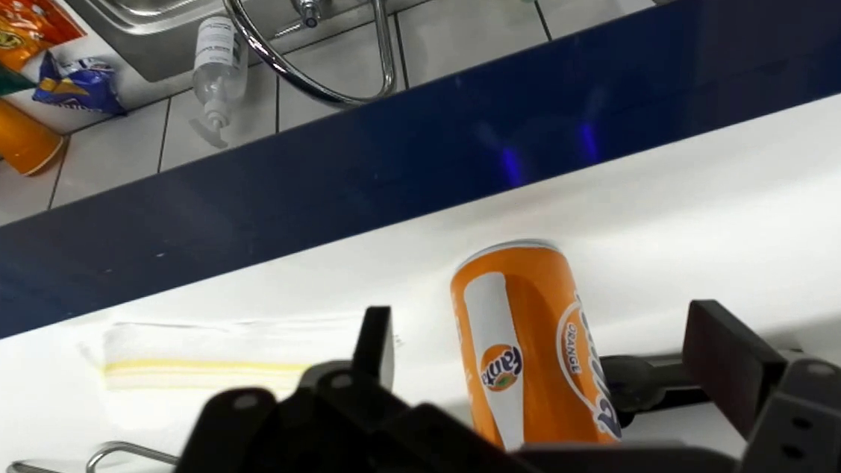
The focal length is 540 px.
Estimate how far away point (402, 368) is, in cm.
34.6
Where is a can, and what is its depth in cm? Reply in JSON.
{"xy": [521, 342], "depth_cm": 21.2}
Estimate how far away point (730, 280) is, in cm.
30.4
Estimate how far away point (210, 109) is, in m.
0.732
